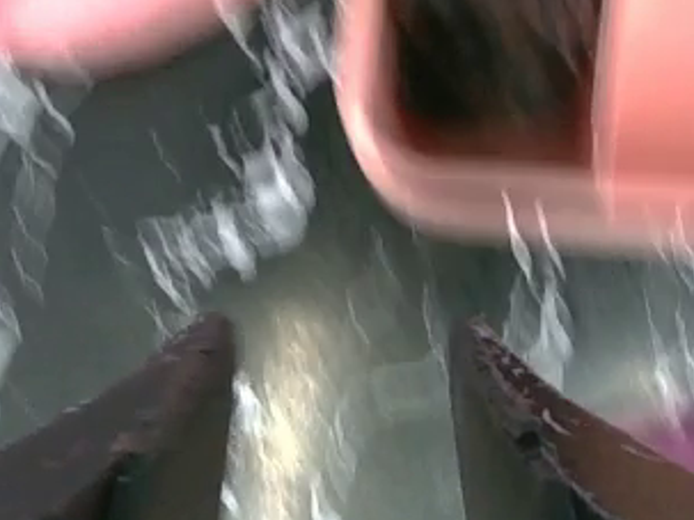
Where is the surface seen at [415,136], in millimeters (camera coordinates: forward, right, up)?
(235, 18, 33)

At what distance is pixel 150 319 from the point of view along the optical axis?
0.313 meters

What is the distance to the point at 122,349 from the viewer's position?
315mm

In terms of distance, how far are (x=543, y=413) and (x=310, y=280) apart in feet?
0.674

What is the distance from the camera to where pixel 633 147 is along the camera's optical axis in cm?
21.5

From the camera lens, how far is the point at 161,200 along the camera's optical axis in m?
0.310

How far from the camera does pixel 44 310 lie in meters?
0.319

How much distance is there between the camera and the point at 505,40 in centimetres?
22.4

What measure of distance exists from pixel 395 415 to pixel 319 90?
0.367ft

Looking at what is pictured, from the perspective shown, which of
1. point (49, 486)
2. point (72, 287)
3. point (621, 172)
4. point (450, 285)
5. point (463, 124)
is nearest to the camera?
point (49, 486)

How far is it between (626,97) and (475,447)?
13.1 centimetres

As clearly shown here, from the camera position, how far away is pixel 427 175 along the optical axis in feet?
0.703

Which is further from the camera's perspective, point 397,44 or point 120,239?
point 120,239

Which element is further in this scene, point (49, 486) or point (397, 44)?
point (397, 44)

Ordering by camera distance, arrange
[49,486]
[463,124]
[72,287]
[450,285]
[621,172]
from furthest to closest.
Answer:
[72,287] > [450,285] > [463,124] > [621,172] > [49,486]

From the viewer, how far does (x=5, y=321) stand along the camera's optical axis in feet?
1.057

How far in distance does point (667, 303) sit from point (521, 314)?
4.7cm

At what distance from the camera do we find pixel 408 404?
0.300 metres

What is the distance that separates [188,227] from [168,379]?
20.2 centimetres

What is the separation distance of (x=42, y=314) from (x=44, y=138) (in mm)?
63

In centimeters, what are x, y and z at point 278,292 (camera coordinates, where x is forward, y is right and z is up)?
(30.5, -2.3, -1.1)

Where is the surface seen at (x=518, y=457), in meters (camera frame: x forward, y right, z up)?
(0.088, 0.017, -0.019)
